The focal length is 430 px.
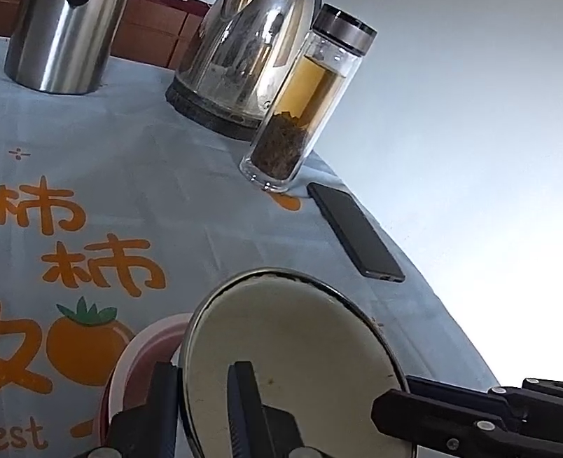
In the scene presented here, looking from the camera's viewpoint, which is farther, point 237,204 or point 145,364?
point 237,204

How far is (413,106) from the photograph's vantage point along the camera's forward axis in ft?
6.101

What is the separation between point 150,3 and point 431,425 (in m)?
2.209

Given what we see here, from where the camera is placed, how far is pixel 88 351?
0.697 feet

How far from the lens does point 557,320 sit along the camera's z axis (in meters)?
1.258

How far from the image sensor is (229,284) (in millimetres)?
154

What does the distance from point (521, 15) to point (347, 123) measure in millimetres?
1078

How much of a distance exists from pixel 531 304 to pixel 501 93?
79.7 cm

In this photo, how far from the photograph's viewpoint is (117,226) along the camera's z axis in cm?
31.0

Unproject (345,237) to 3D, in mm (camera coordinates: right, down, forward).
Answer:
(72, 9, 481)

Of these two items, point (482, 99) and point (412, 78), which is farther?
point (412, 78)

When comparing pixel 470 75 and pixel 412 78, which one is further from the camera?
pixel 412 78

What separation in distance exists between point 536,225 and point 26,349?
1588 mm

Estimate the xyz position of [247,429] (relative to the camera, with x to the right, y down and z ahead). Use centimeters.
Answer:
(-0.6, 4.3, 8.6)

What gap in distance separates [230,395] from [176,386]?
15 mm

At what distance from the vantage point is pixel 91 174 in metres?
0.345

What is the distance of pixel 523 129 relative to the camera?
1.426m

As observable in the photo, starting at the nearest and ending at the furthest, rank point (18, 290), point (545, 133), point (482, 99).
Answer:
point (18, 290) → point (545, 133) → point (482, 99)

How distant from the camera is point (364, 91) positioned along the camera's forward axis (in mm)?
2112

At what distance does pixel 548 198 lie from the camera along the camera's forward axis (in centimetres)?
133.5

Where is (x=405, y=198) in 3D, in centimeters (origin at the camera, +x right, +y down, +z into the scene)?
(55.3, -13.7, 186.4)

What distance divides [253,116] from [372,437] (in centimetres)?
48.8

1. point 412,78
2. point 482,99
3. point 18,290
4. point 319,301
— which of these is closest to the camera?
point 319,301
